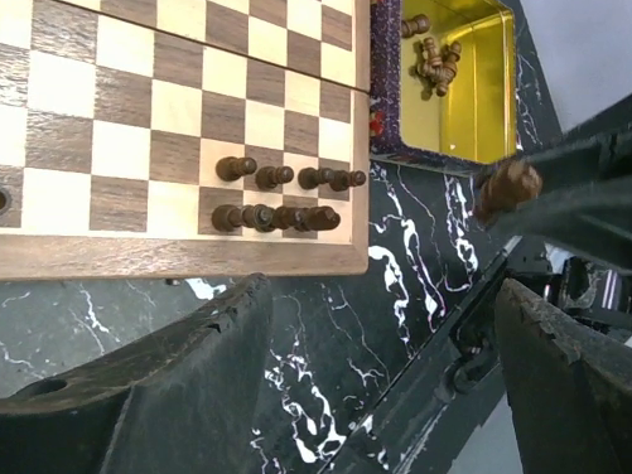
Query: Left or right: which way must the jaws travel to line up with the board at (48, 98)? Tell me briefly.
Result: Left, judging by the image.
Query: Distance from the jaw tips to the board at (48, 98) along the approach axis (centimetres)? Tell me briefly.
Result: I'd say 14.1 centimeters.
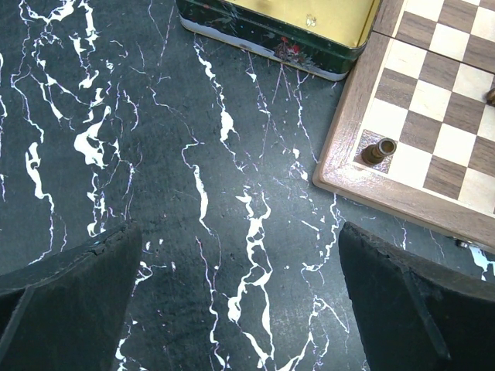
Query: Left or right: which way must the jaws travel to line up with the checked wooden board at (475, 158)? Tell me briefly.
Result: Right, judging by the image.
Query: Distance from the jaw tips to the checked wooden board at (475, 158) along the approach axis (centimetres)? Tell me briefly.
Result: I'd say 11.5 centimeters.
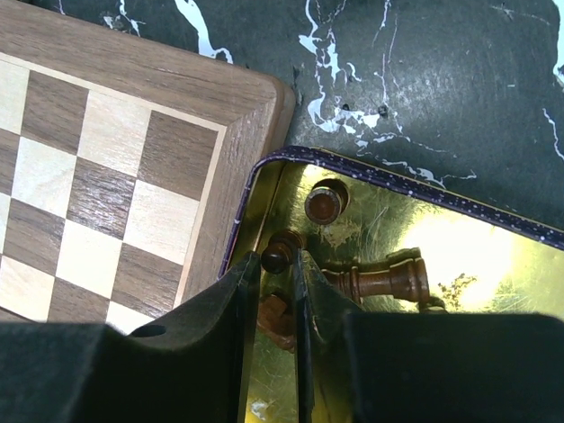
Query: Left or right: which way must the jaws travel to line up with the board at (93, 135)? Tell me briefly.
Result: Left, judging by the image.
Query: Distance from the jaw tips to the board at (93, 135) along the approach axis (centimetres)? Tell me briefly.
Result: I'd say 5.3 centimeters.
